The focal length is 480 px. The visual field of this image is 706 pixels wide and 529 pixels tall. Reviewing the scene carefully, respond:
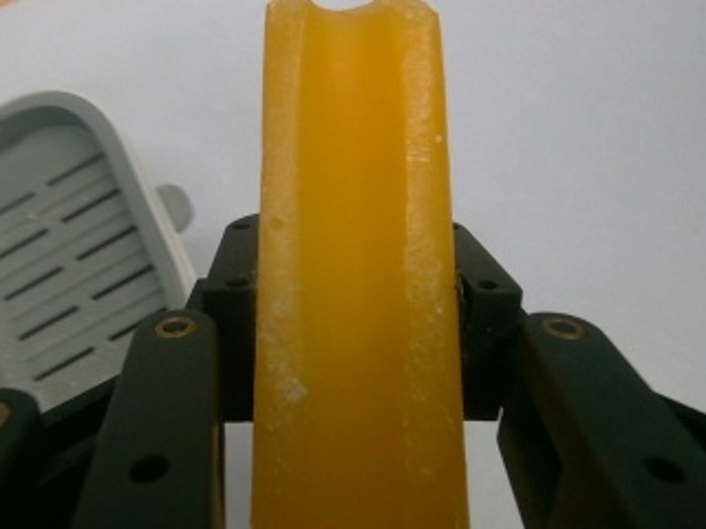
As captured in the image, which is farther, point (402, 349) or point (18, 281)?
point (18, 281)

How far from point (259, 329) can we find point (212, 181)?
16.0 centimetres

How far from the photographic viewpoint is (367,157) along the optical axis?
83 mm

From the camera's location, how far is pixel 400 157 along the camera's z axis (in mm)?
84

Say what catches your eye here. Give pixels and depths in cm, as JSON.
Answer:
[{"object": "grey slotted dish", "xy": [27, 239], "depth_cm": 16.6}, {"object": "waxy orange block", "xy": [358, 276], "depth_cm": 7.8}]

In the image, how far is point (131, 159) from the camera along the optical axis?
16.0 centimetres

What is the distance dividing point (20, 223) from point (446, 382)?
0.169 meters

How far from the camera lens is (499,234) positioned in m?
0.240

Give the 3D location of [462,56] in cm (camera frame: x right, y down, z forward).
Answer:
(5.9, -11.4, 26.7)

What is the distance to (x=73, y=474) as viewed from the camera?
0.198ft

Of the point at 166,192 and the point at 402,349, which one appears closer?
the point at 402,349

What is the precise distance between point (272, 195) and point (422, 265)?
2.8 centimetres

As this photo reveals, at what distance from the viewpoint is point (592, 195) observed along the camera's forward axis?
0.256m

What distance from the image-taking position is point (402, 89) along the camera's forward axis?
0.087 meters

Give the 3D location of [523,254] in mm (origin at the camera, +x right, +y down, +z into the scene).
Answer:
(82, -5, 240)

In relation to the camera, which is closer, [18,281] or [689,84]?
[18,281]

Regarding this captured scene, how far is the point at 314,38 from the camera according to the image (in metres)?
0.087
